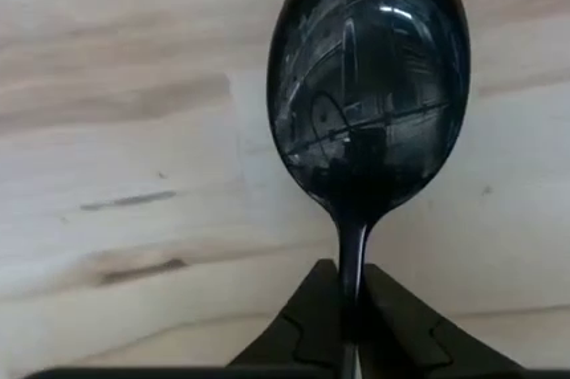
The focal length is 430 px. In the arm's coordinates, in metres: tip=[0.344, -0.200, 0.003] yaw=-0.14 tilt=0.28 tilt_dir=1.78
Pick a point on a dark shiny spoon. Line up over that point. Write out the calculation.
Dark shiny spoon: pixel (369, 78)
Going straight down, the gripper lands at: (350, 268)
Offset right in the image ~ 0.003 m
Offset up in the image ~ 0.047 m
Image right, in the arm's axes = (cos(yaw), sin(yaw)) = (cos(-0.14), sin(-0.14)) = (0.990, -0.140)
Image up, in the arm's axes = (-sin(yaw), cos(yaw)) = (0.140, 0.990)
Move = offset right * image right + offset up * image up = 0.003 * (0.990, -0.140) + 0.047 * (0.140, 0.990) = (0.010, 0.046) m
Goal = tip + move = (0.344, -0.200) + (0.010, 0.046) = (0.354, -0.154) m
Length of the move = sqrt(0.010**2 + 0.046**2) = 0.047 m
Already lined up (within 0.02 m)? 0.047 >= 0.02, so no
